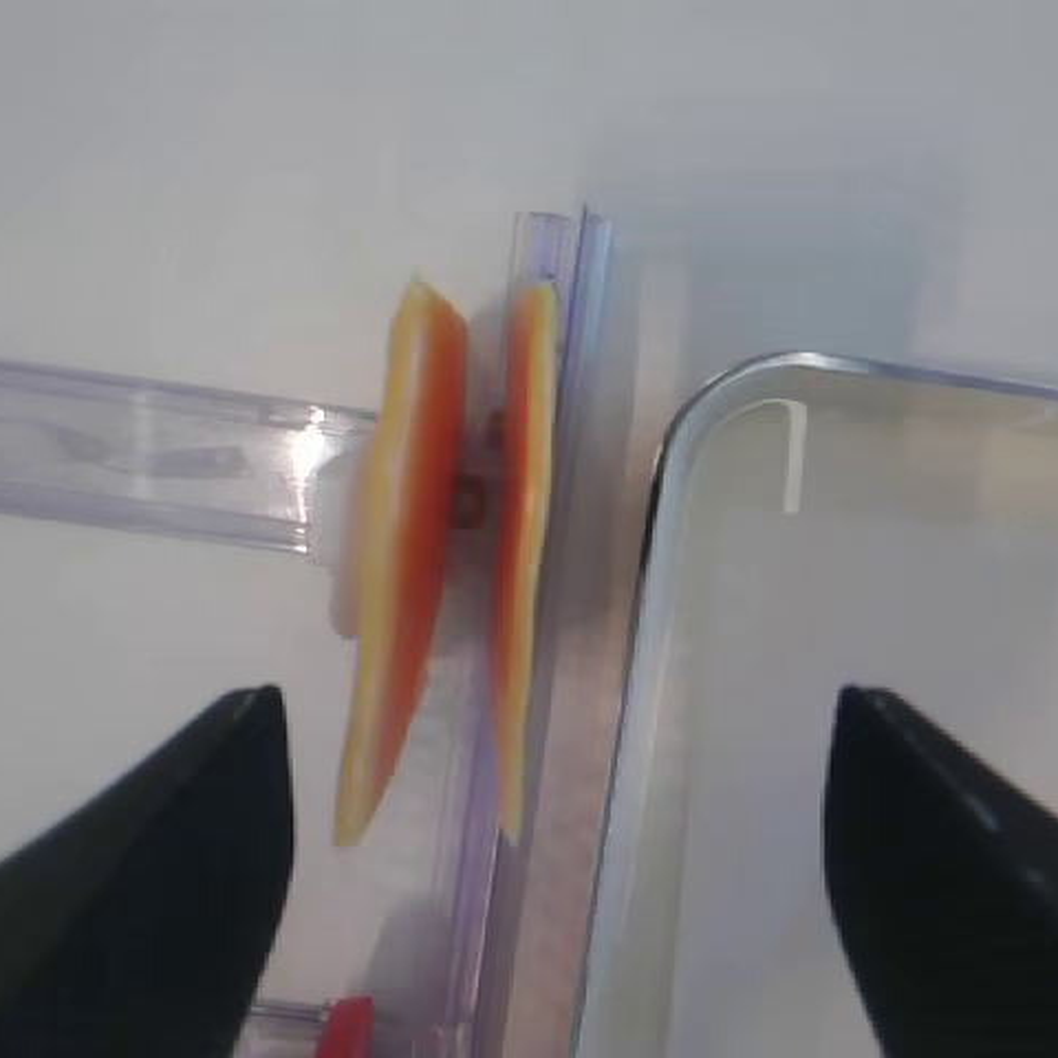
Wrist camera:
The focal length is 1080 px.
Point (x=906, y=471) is 0 mm above the table.
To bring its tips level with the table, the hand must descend 136 mm.
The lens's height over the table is 253 mm.
